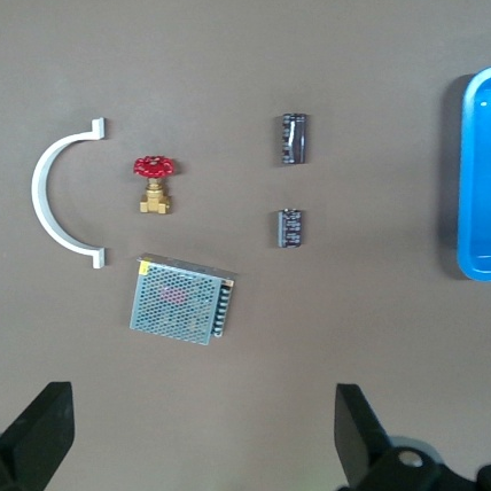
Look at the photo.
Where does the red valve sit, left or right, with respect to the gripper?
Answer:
left
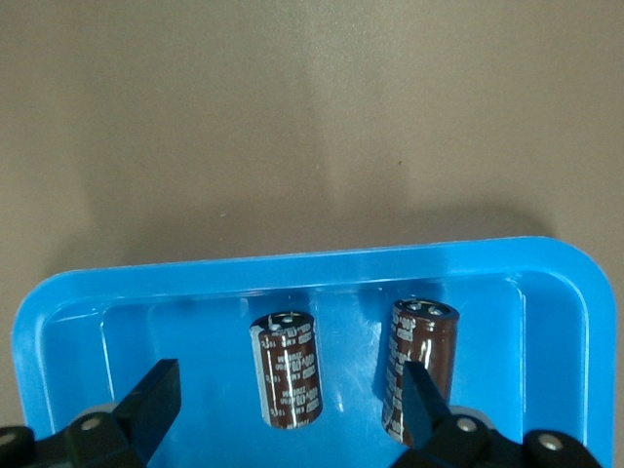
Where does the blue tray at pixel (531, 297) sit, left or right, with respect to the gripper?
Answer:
right
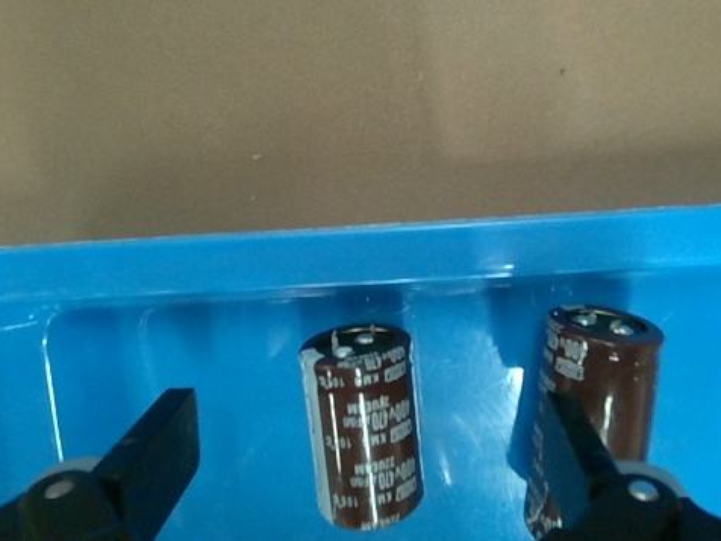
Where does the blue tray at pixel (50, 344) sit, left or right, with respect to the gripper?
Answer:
left
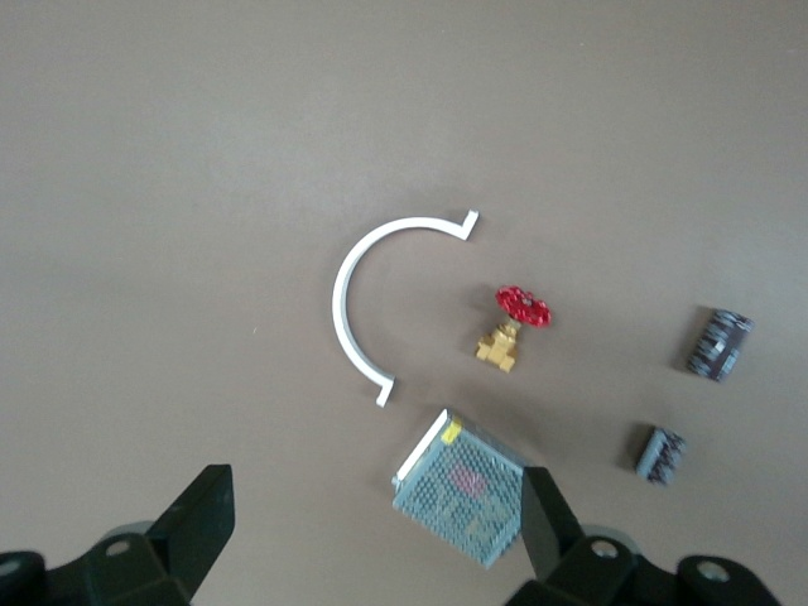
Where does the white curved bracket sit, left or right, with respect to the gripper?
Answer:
left
